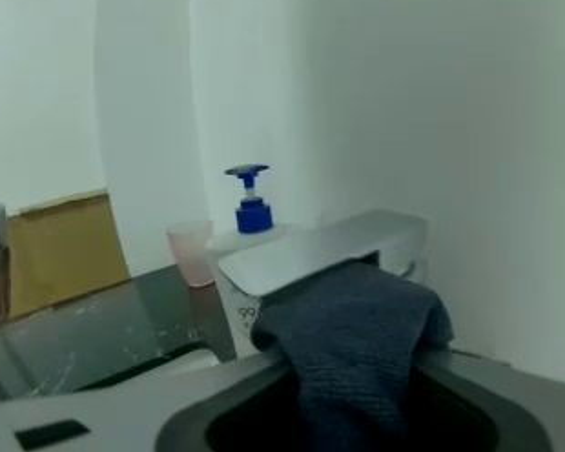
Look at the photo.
[request] I want the depth gap: how far behind the dark blue cloth at 345,365 is the spot at 483,13 in mm? Answer in JSON.
[reply] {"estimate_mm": 31}
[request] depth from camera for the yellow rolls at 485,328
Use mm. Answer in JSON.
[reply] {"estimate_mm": null}
[request] Which one is more in the foreground, the spot at 99,245 or the spot at 491,128? Answer in JSON.
[reply] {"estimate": "spot at 491,128"}
[request] Give me the range from the camera to the spot at 230,341. Use mm. Answer in JSON.
[reply] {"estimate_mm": 332}
